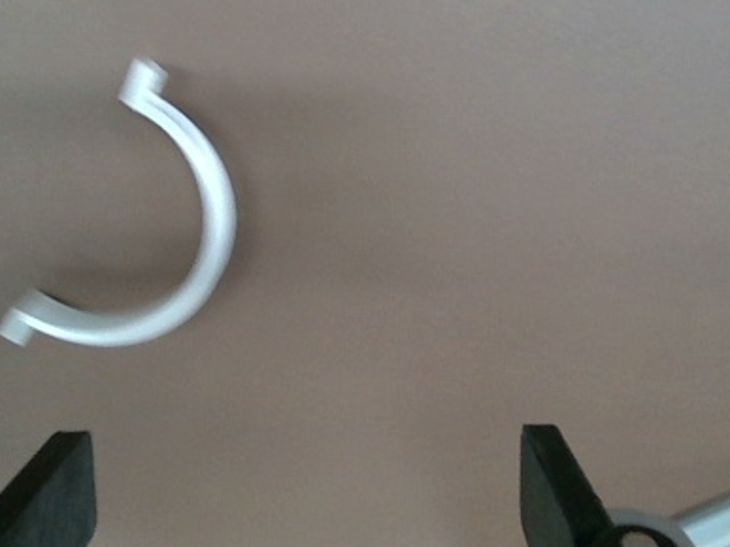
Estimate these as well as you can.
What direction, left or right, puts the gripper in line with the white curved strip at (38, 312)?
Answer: Left.
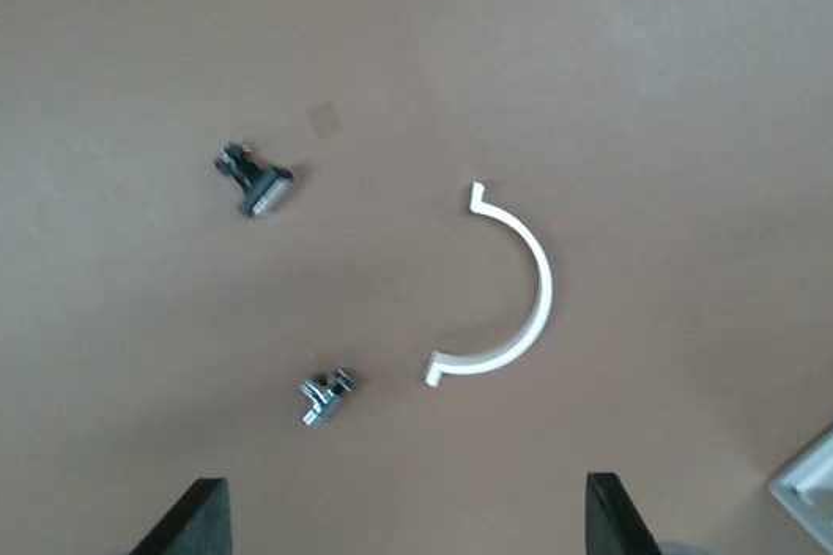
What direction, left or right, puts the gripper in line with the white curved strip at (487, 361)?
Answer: Right.
